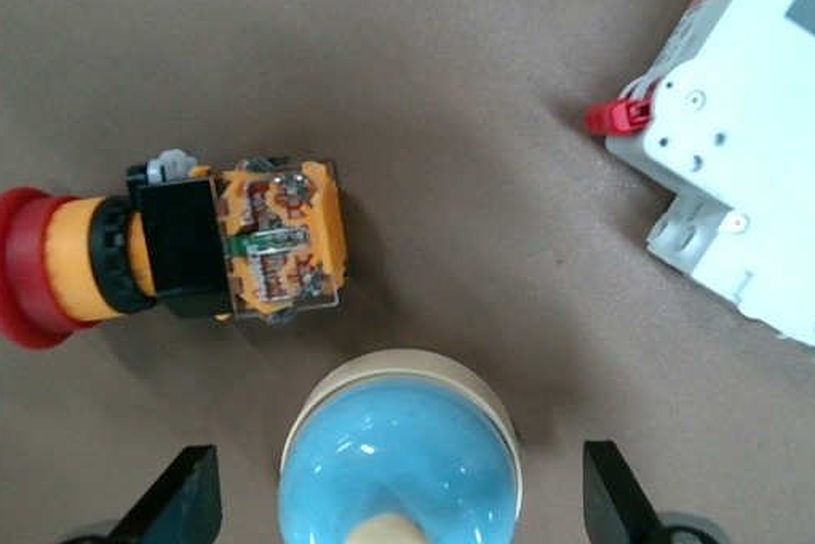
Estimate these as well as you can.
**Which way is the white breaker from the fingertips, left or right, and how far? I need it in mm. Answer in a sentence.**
That's 78 millimetres to the right.

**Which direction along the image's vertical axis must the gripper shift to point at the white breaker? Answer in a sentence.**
Nudge it up.

